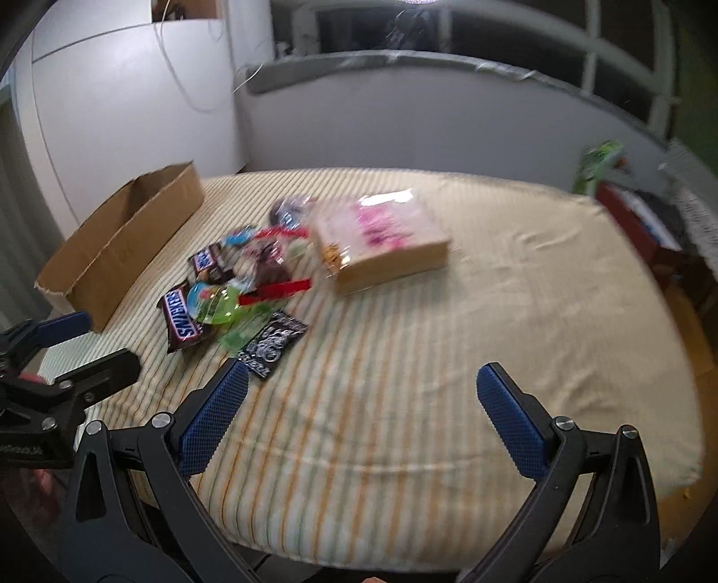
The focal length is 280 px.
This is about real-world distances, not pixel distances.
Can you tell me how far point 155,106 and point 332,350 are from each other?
2.016 ft

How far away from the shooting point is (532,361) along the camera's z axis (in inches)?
6.23

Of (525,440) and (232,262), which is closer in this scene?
(525,440)

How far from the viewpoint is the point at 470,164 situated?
0.718 metres

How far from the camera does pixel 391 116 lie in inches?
25.80

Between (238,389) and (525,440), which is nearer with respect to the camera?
(525,440)

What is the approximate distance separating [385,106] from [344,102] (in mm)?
113

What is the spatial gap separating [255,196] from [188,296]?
193 millimetres

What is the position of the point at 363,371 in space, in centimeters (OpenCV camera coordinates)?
(0.2, 5.4, 16.6)

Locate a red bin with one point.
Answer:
(637,220)

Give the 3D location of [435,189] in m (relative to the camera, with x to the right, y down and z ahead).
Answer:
(0.095, -0.119, 0.325)

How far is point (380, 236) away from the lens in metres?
0.210

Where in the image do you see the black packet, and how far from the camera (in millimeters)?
[272,343], 178 millimeters

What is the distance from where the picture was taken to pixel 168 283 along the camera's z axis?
9.02 inches

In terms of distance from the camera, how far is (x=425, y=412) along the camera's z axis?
0.144 meters

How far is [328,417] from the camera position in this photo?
0.477ft

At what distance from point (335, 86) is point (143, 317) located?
2.327 ft

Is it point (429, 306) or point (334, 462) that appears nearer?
point (334, 462)

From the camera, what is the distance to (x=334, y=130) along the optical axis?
705 mm
